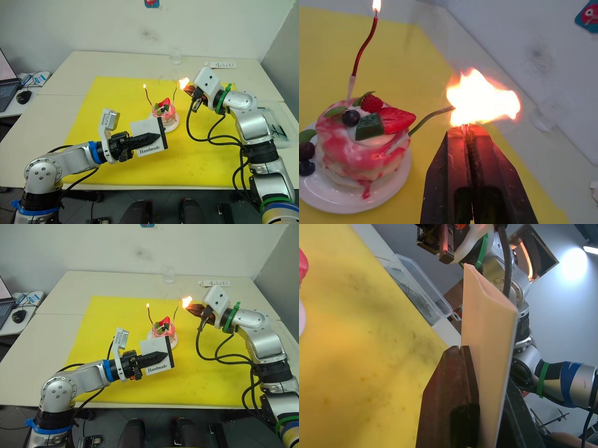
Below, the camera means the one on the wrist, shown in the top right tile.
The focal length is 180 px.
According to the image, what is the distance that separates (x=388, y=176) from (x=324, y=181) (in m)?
0.058

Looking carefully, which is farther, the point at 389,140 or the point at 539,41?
the point at 539,41

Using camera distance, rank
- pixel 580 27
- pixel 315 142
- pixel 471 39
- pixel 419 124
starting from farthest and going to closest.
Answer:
1. pixel 471 39
2. pixel 580 27
3. pixel 315 142
4. pixel 419 124

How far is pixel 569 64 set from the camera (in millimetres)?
497

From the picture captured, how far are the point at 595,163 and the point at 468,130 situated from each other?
1.875ft

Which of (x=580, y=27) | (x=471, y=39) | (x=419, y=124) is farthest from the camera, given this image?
(x=471, y=39)

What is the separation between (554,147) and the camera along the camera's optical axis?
463mm

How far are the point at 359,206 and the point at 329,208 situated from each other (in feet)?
0.082

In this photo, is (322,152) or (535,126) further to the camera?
(535,126)

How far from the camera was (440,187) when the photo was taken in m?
0.060

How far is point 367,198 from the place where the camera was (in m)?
0.178

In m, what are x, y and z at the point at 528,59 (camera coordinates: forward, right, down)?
(0.572, 0.252, -0.167)

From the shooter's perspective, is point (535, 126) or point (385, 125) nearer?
point (385, 125)

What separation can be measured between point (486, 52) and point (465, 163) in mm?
668

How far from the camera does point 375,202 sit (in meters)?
0.182

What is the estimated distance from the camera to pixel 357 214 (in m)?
0.177

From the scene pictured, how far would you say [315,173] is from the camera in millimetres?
170

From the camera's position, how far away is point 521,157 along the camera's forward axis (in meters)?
0.373

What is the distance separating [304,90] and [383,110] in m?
0.143

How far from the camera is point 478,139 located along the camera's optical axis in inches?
3.07

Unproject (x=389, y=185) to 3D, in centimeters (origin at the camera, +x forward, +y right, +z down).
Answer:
(19.2, -6.4, 7.9)

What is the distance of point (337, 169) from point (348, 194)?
0.031 m

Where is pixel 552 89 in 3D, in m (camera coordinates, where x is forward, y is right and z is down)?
(0.533, 0.307, -0.065)
